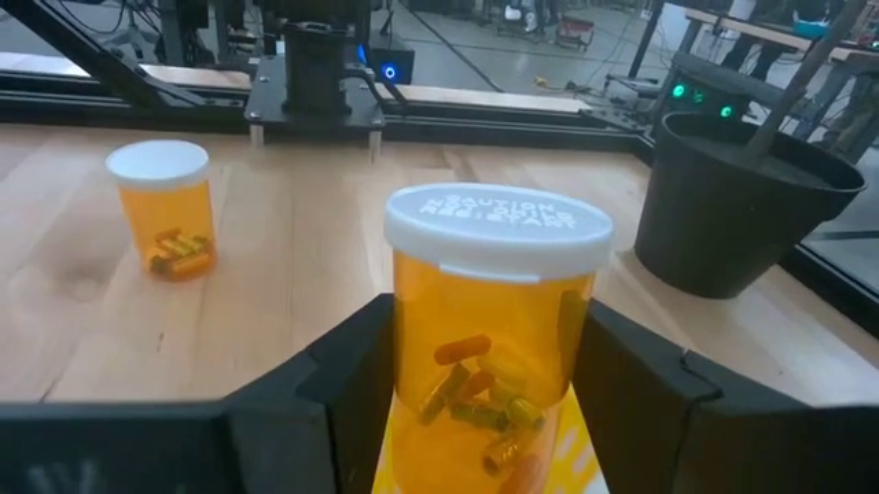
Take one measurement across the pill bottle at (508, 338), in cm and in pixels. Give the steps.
Physical size ≈ 3.7 cm
Edges: (394, 338), (578, 338)
Size in the image = 578 − 394 = 184 px
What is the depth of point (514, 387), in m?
0.086
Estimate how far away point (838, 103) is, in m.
2.713
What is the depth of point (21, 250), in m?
0.254
